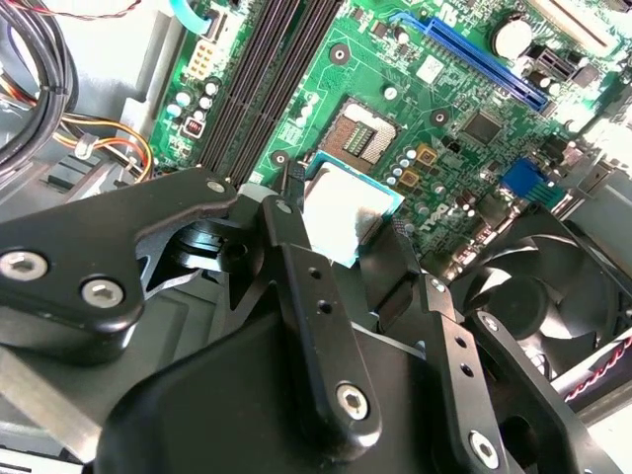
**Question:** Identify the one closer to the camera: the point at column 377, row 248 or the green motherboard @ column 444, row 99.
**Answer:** point at column 377, row 248

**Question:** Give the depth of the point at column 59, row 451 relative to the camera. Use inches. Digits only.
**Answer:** 7.9

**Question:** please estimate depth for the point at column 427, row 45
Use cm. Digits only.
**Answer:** 22.4

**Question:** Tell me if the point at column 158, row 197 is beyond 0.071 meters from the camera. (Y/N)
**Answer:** Y

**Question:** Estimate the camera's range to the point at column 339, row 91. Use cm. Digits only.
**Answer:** 23.8

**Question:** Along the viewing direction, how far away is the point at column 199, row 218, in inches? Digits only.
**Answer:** 3.9

